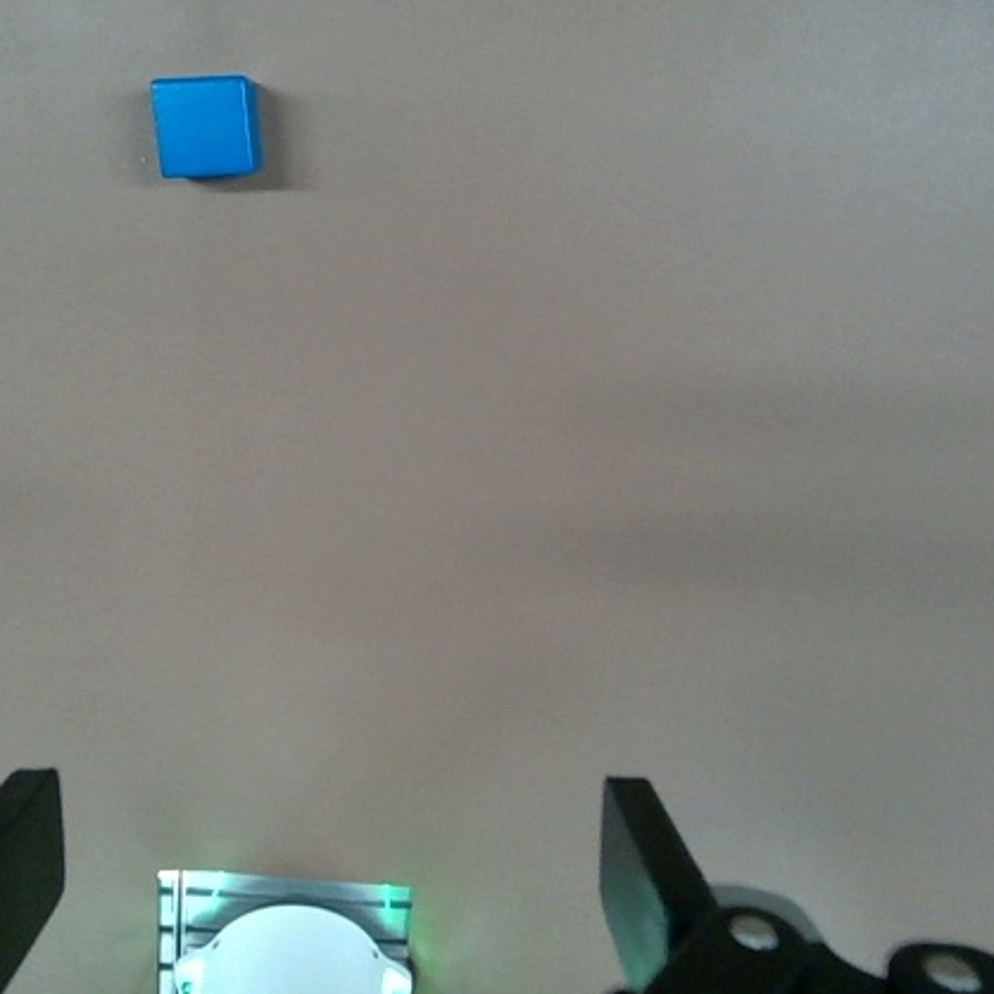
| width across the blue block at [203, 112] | 2 in |
